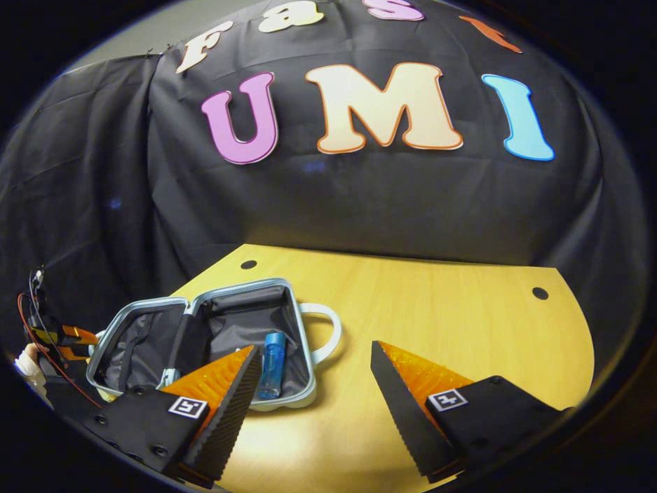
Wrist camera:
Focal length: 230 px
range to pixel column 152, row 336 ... 347mm
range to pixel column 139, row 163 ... 743mm
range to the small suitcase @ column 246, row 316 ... 442mm
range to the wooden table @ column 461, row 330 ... 370mm
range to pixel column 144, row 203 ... 828mm
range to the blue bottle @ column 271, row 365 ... 315mm
